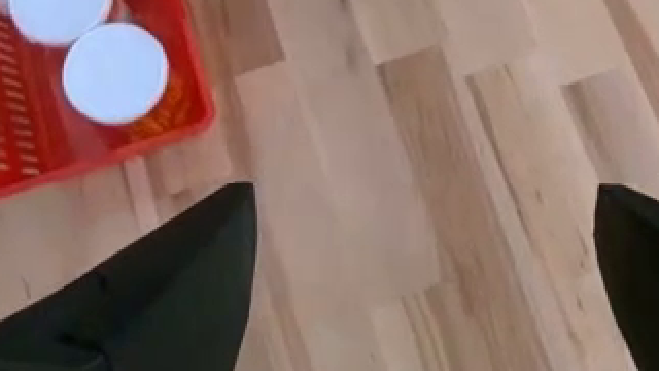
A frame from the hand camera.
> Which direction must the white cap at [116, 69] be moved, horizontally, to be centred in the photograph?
Right.
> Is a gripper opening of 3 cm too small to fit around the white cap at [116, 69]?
Yes.
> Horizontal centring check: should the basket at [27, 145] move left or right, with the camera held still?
Right.
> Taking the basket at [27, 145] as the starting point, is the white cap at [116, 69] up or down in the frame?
Up.
